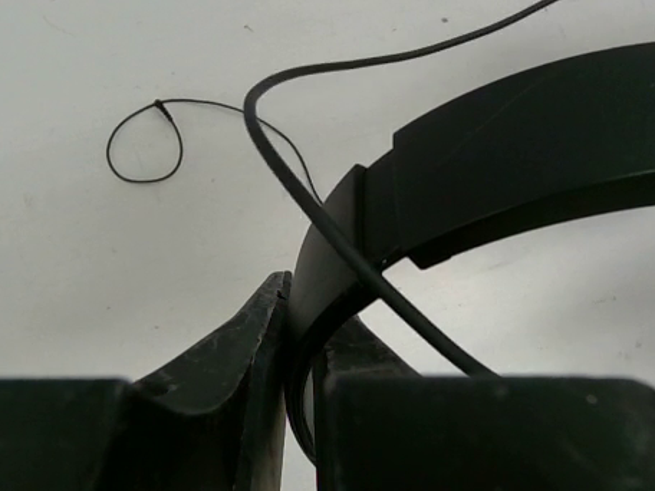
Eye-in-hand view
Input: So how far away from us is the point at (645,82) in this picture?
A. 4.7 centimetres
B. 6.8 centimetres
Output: B
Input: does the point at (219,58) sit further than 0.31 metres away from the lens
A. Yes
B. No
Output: A
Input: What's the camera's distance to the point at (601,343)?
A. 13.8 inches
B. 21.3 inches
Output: B
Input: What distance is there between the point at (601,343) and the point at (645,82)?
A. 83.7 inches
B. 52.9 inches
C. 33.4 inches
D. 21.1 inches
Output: D
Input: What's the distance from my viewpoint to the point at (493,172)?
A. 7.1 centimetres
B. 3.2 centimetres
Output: A
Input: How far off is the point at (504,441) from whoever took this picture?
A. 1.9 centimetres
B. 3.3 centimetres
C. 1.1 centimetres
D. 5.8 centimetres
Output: B
